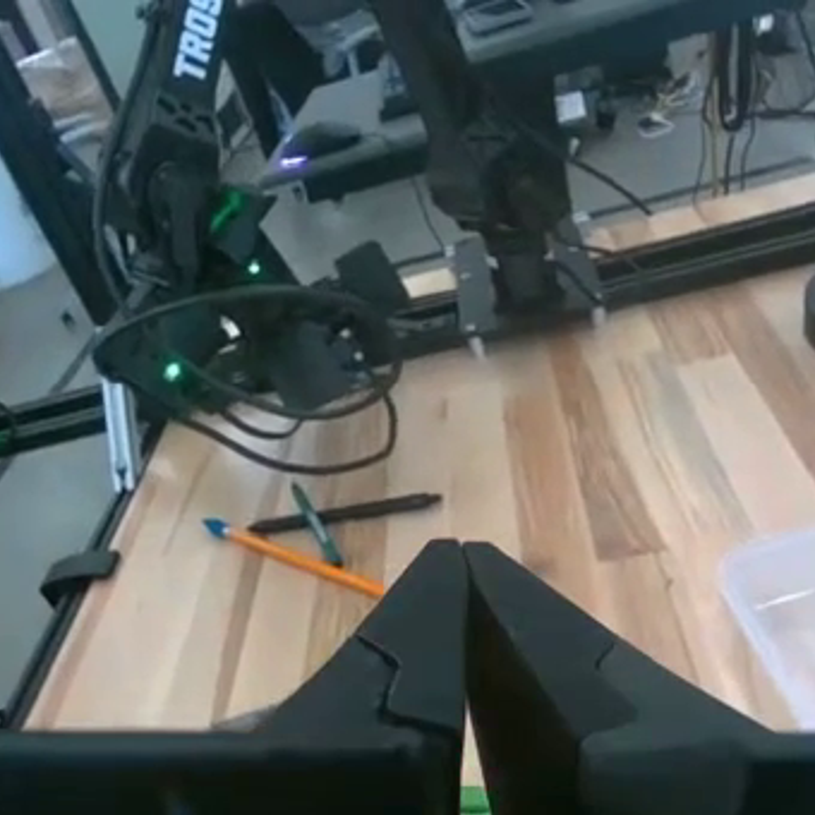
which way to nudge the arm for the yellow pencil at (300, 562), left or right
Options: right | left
left
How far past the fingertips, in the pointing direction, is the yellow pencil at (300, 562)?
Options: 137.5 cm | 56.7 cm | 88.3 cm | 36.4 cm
36.4 cm
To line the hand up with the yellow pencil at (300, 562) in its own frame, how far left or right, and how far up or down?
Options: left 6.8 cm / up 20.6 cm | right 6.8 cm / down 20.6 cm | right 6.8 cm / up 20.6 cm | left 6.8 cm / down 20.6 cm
left 6.8 cm / down 20.6 cm
